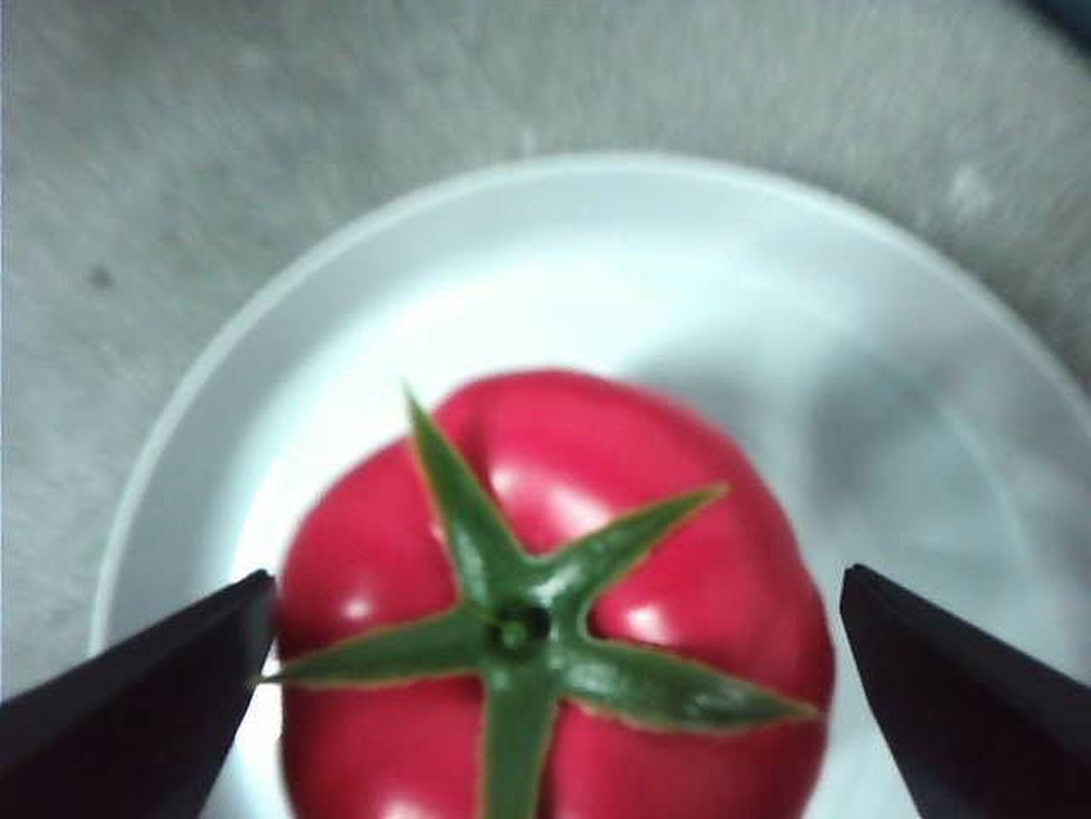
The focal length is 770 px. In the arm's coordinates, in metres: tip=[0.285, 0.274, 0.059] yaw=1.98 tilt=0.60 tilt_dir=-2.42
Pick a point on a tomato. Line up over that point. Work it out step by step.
Tomato: at (546, 598)
Where the gripper would land: (565, 591)
Offset right in the picture ≈ 0.006 m, ignoring height (the point only appears left of the landing spot because of the viewpoint)
Offset up in the picture ≈ 0.001 m
Picture right, in the arm's axes = (cos(yaw), sin(yaw)) = (cos(1.98), sin(1.98)) = (-0.398, 0.917)
Picture up, in the arm's axes = (-sin(yaw), cos(yaw)) = (-0.917, -0.398)
Move = offset right * picture right + offset up * picture up = 0.006 * (-0.398, 0.917) + 0.001 * (-0.917, -0.398) = (-0.003, 0.005) m
Target = tip + move = (0.285, 0.274) + (-0.003, 0.005) = (0.282, 0.279) m
Distance to move = sqrt((-0.003)^2 + 0.005^2) = 0.006 m
Lined up to begin with (within 0.02 m)? 0.006 < 0.02, so yes
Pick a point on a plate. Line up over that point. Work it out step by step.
Plate: at (682, 256)
Where the gripper would land: (565, 591)
Offset right in the picture ≈ 0.020 m
Offset up in the picture ≈ 0.063 m
Picture right, in the arm's axes = (cos(yaw), sin(yaw)) = (cos(1.98), sin(1.98)) = (-0.398, 0.917)
Picture up, in the arm's axes = (-sin(yaw), cos(yaw)) = (-0.917, -0.398)
Move = offset right * picture right + offset up * picture up = 0.020 * (-0.398, 0.917) + 0.063 * (-0.917, -0.398) = (-0.066, -0.007) m
Target = tip + move = (0.285, 0.274) + (-0.066, -0.007) = (0.219, 0.267) m
Distance to move = sqrt((-0.066)^2 + (-0.007)^2) = 0.066 m
Lined up to begin with (within 0.02 m)? 0.066 >= 0.02, so no
